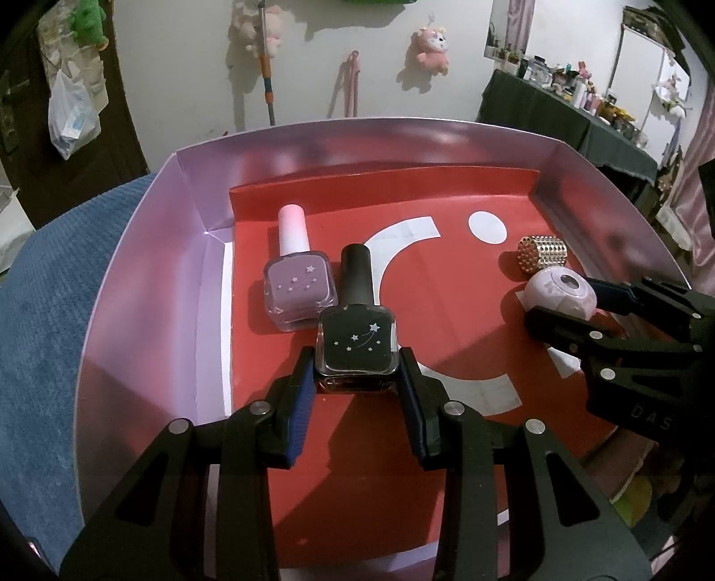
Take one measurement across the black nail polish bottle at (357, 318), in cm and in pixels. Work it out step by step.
True span: about 3.3 cm
Endpoints: (318, 318), (394, 318)
Apparent span = 394 - 318 = 76 px
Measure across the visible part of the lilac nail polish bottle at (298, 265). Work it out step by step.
True span: about 3.3 cm
Endpoints: (264, 274), (328, 258)
Apparent span = sqrt((328 - 264)^2 + (274 - 258)^2) = 66 px
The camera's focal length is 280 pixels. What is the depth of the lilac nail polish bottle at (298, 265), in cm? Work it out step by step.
Depth = focal length * true span / apparent span = 280 * 3.3 / 66 = 14.0 cm
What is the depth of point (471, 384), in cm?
12.1
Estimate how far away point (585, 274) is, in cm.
16.7
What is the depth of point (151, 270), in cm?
9.9
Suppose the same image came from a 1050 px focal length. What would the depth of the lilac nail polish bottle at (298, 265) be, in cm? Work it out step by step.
Depth = focal length * true span / apparent span = 1050 * 3.3 / 66 = 52.5 cm
